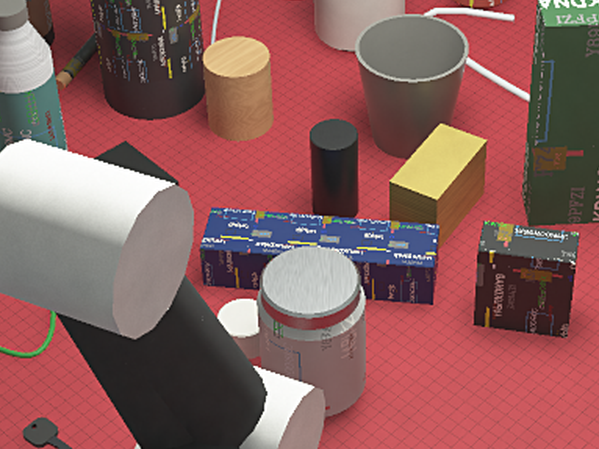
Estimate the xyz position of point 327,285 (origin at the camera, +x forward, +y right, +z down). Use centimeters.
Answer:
(99.5, 1.8, 3.9)

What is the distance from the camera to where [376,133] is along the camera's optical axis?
1.238 m

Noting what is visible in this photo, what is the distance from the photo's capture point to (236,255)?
43.89 inches

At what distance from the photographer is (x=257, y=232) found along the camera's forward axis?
1125 mm

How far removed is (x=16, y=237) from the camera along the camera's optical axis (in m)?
0.610

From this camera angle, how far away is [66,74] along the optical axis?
4.326 feet

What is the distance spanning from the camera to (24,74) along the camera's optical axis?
1161 mm

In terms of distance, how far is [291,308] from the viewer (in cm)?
98.0

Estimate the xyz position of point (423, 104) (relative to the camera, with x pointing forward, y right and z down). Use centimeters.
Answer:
(118.8, 9.6, -9.3)

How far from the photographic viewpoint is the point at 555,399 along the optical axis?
105.0cm

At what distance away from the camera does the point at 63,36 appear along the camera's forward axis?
4.523ft
